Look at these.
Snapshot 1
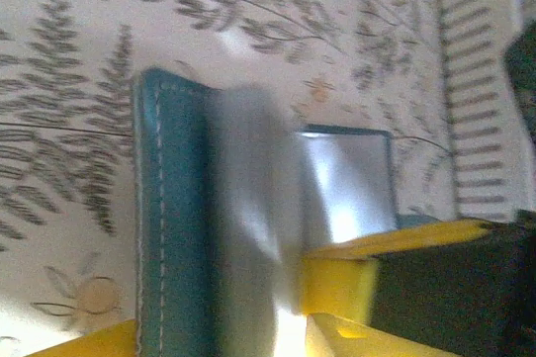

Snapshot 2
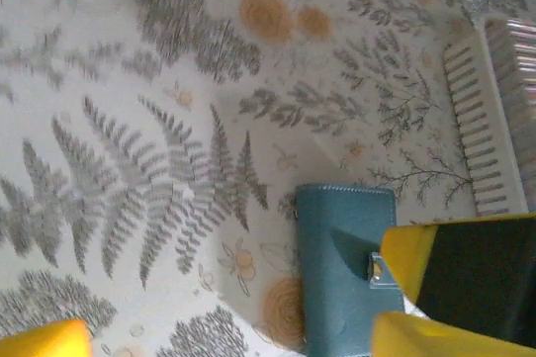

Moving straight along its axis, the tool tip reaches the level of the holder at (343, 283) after 11.0 cm.
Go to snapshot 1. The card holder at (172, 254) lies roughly 2.6 cm from the fingertips.
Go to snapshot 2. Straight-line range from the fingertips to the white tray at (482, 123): 31.2 cm.
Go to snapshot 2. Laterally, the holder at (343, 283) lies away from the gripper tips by 6.8 cm right.
